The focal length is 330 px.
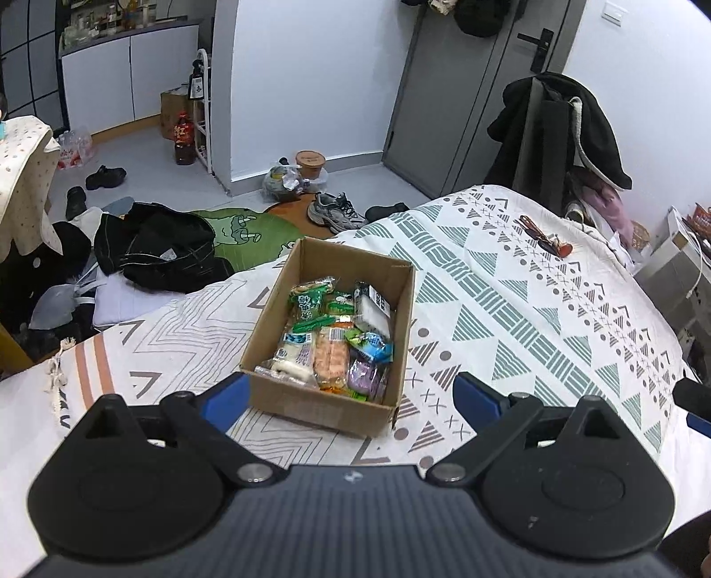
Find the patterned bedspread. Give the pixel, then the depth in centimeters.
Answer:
[511,311], 51.3 centimeters

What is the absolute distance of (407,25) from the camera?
118.6cm

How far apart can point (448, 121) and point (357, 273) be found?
4.324 ft

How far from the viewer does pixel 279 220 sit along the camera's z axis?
4.184 ft

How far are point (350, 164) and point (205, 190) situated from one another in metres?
0.770

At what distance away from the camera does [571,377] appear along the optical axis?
430 mm

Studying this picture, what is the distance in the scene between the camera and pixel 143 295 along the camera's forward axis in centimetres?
77.0

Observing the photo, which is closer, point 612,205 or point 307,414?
point 307,414

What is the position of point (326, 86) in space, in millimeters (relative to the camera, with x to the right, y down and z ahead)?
(-114, -926, 1246)

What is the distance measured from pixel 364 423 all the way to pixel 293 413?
7.3 centimetres

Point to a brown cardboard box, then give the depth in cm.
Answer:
[391, 285], 43.6 cm

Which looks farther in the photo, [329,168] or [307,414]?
[329,168]

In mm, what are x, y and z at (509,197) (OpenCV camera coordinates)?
(415, -262, 782)

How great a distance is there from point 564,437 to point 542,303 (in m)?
0.559

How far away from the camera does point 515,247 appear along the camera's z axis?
2.101 ft

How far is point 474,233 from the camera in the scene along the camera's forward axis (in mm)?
644

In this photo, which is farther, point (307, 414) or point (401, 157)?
point (401, 157)

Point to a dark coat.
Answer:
(598, 132)

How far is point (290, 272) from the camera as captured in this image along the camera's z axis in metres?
0.400

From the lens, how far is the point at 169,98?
142.6 cm
